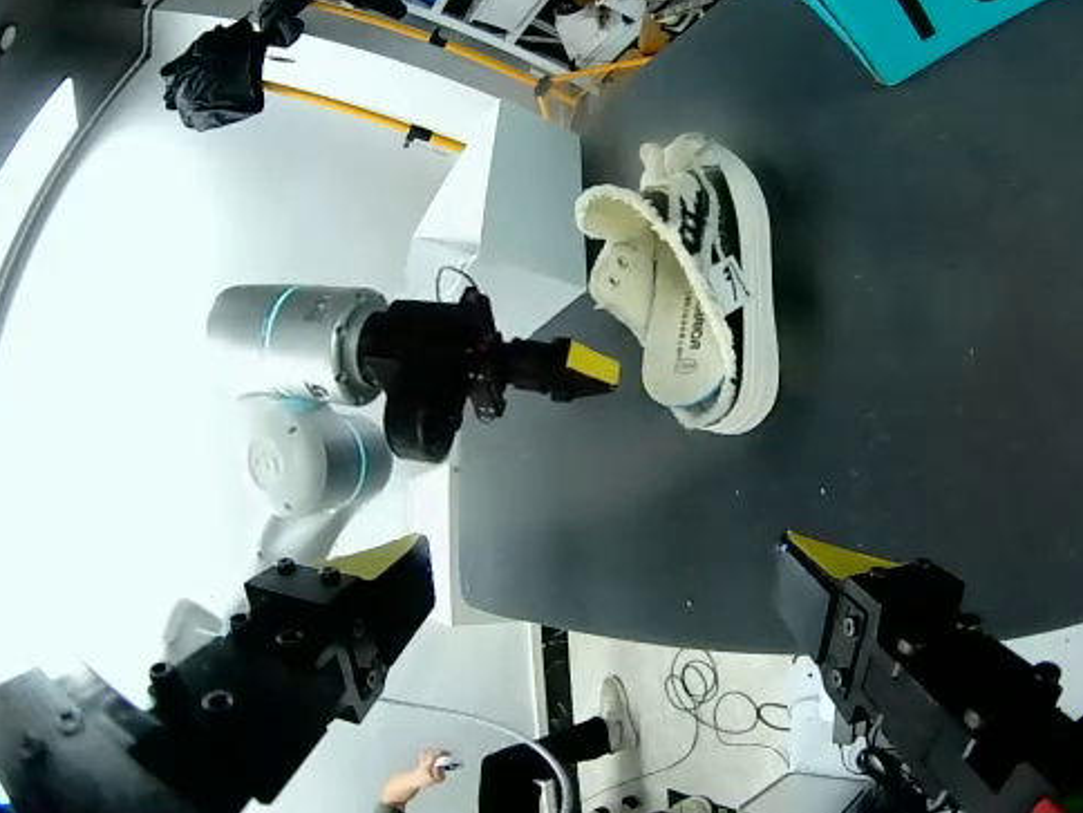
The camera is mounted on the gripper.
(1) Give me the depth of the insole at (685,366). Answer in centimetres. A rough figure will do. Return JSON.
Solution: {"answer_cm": 32}
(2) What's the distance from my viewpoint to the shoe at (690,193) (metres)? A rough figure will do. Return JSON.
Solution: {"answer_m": 0.32}
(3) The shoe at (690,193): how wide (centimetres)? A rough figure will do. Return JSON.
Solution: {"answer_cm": 13}
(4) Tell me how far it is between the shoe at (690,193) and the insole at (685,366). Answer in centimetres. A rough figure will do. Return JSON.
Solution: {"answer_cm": 13}
